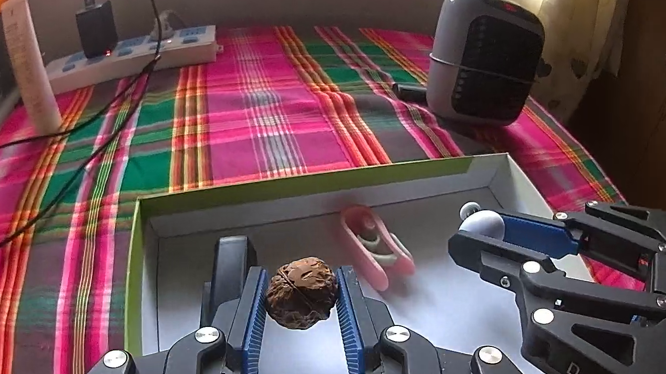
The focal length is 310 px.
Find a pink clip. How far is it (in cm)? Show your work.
Location: (366, 232)
Opposite edges: (353, 256), (392, 233)
Size in pixels = sqrt((392 - 353)**2 + (256 - 233)**2) = 45 px
Actual size ~ 2.4 cm
Distance from the camera = focal length * actual size / size in pixels = 310 * 2.4 / 45 = 16.5 cm
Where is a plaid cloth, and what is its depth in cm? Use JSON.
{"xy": [288, 101], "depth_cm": 27.1}
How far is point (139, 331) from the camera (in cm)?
10.8
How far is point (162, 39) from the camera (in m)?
0.32
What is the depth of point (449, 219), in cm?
18.9
